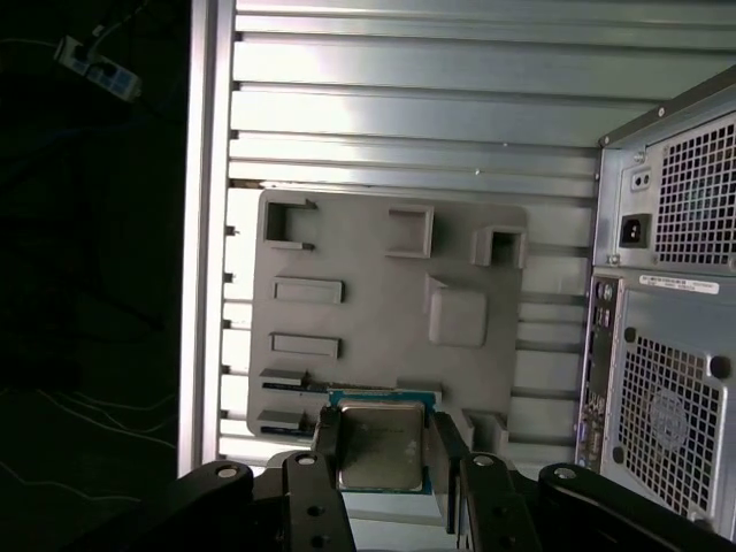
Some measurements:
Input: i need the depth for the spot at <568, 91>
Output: Around 14.1 inches
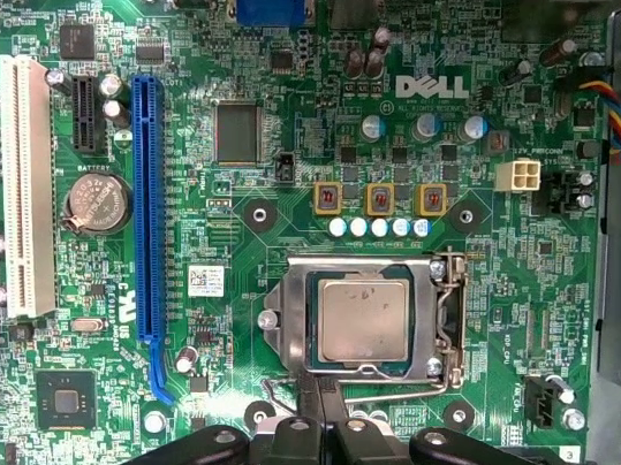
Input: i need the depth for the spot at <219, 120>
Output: Around 6.4 inches
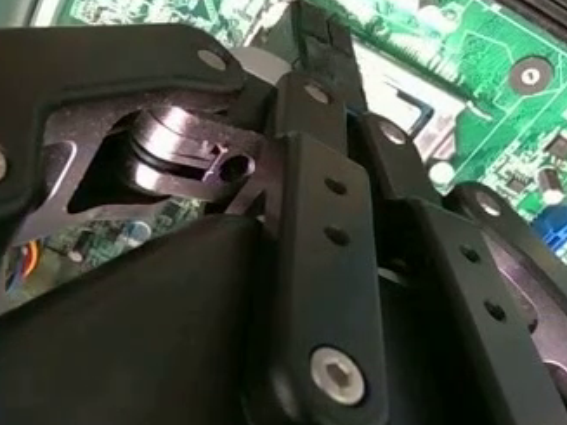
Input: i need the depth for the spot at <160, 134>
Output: Around 4.6 inches
